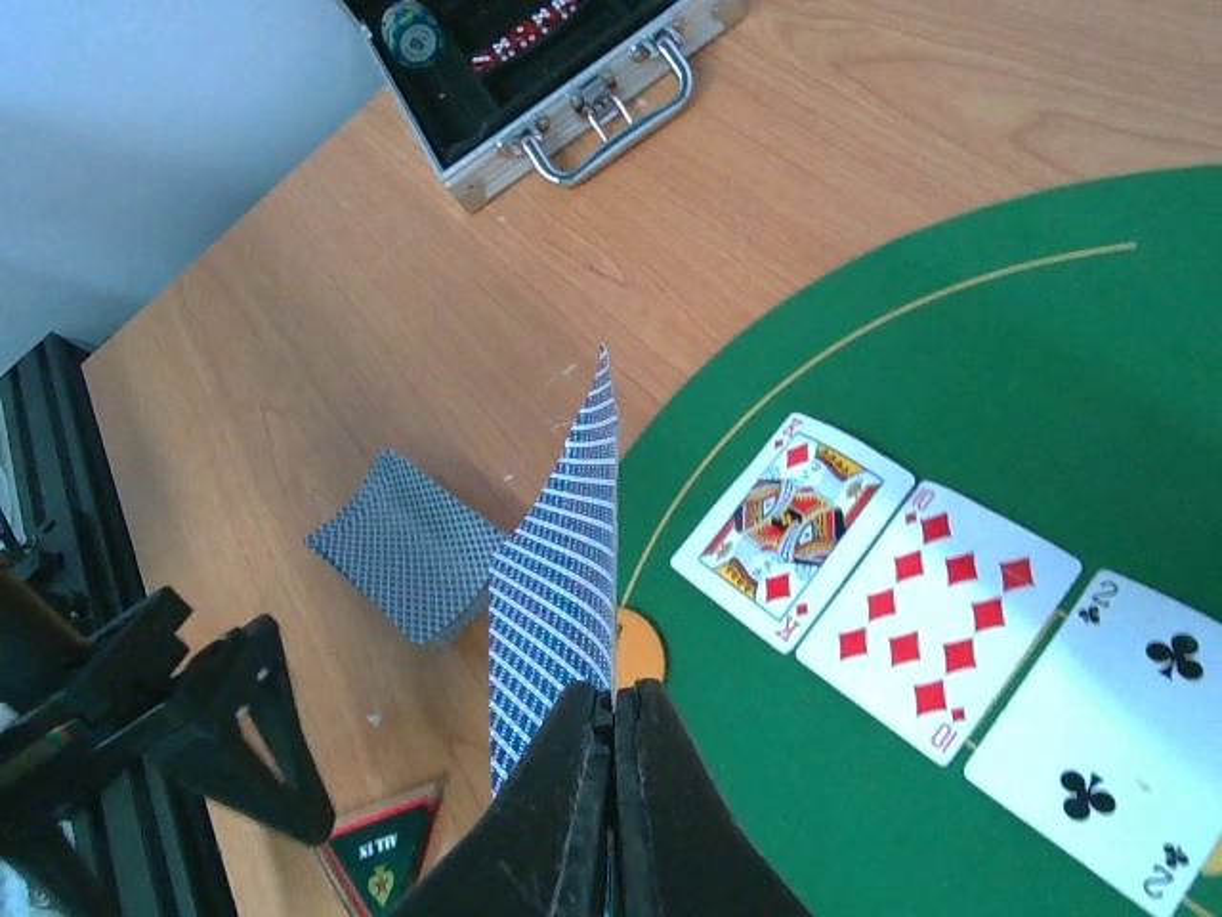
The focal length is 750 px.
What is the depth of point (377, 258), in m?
0.484
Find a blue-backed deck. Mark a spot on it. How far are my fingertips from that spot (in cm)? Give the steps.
Where the fingertips would meet: at (621, 709), depth ≈ 9.6 cm
Blue-backed deck: at (401, 545), depth ≈ 35.2 cm
Ahead = object depth - fingertip depth = 35.2 - 9.6 = 25.6 cm
Right of the fingertips ≈ -10.0 cm
Down from the fingertips ≈ 1.0 cm
Distance = √(ahead² + right² + down²) = √(25.6² + (-10.0)² + 1.0²) = 27.5 cm
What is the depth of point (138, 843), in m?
0.360
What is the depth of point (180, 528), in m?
0.450
